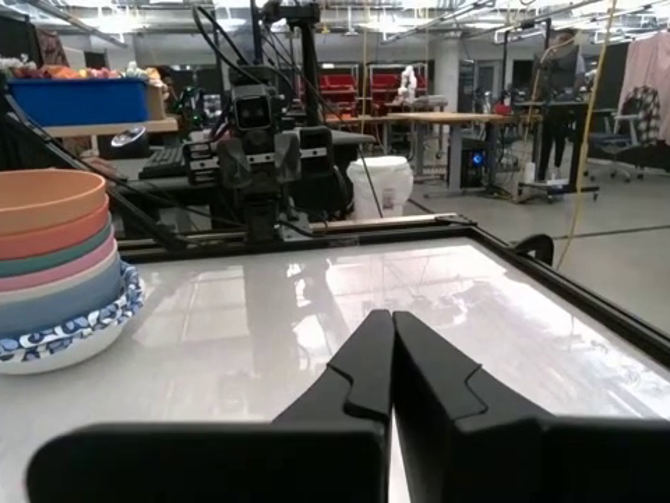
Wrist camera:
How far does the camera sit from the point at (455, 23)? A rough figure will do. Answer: Around 563 centimeters
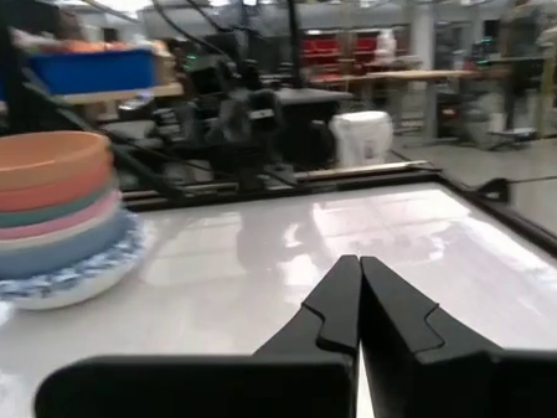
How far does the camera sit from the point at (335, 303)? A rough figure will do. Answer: Around 7 centimeters
